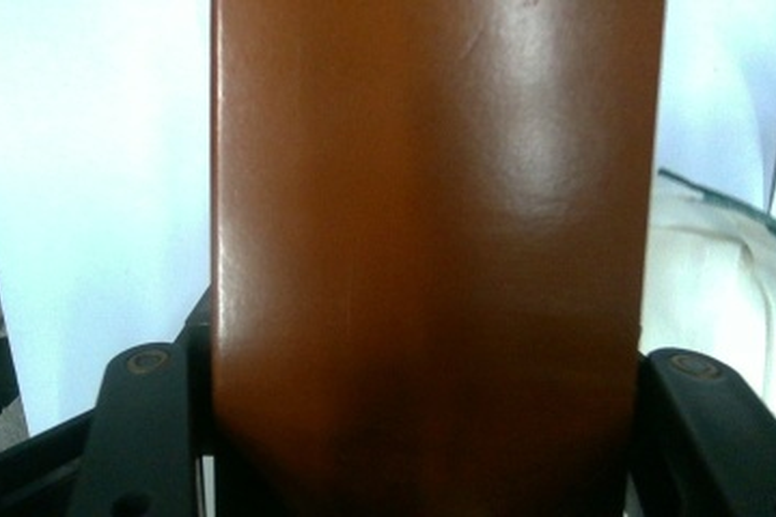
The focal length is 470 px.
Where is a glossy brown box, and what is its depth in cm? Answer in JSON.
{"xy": [432, 123], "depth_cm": 6.5}
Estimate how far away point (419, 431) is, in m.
0.07
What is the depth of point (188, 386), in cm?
7.0
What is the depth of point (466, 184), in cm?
6.6
